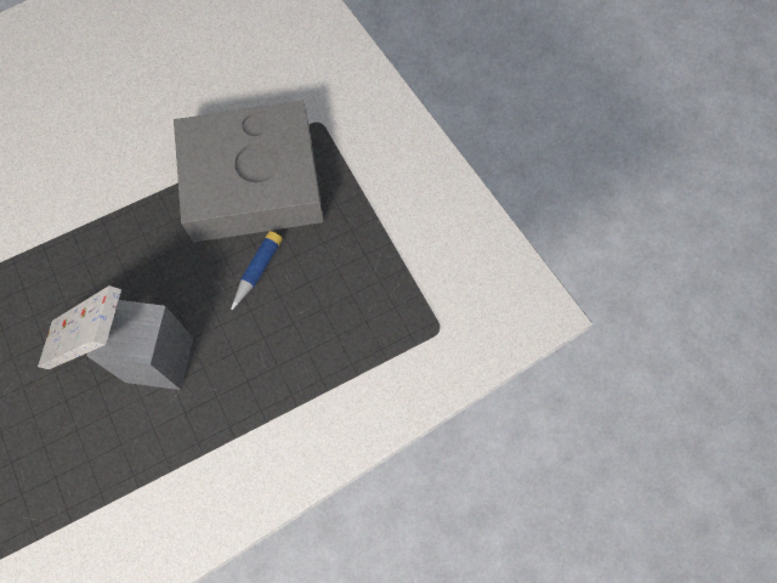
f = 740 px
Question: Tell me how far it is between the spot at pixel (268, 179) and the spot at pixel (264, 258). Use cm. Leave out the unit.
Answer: 9

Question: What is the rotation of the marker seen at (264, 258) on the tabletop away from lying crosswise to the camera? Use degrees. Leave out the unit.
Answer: 64

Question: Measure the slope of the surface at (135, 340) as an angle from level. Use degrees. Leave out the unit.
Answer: 0

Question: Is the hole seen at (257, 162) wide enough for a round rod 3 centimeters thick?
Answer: Yes

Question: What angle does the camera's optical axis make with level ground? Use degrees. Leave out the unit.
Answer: 69

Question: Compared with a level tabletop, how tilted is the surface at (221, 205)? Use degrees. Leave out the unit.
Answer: 0

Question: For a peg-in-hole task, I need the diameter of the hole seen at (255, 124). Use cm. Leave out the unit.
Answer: 3

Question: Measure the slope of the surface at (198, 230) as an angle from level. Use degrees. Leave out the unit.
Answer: 90

